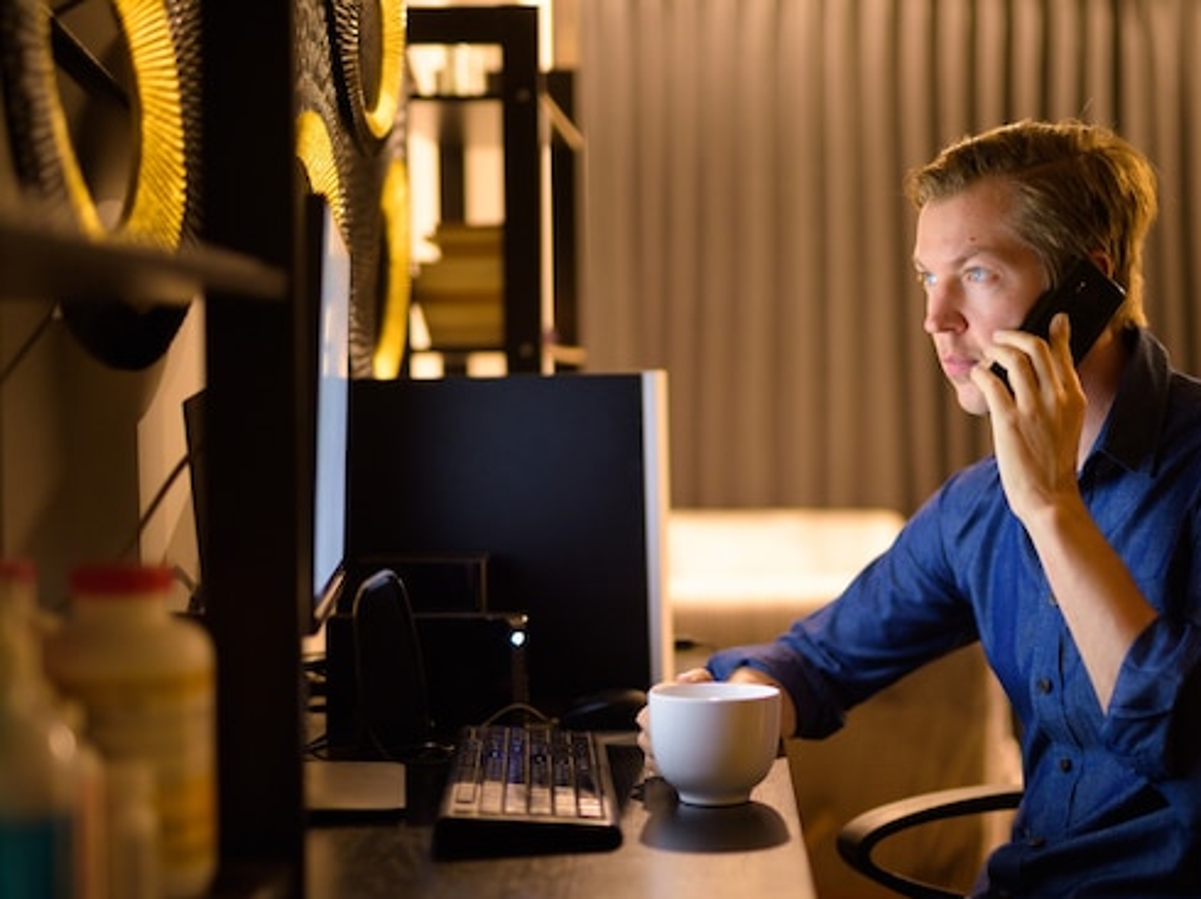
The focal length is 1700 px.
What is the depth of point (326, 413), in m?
1.467
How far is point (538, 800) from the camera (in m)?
1.274
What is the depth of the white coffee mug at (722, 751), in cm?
132.7
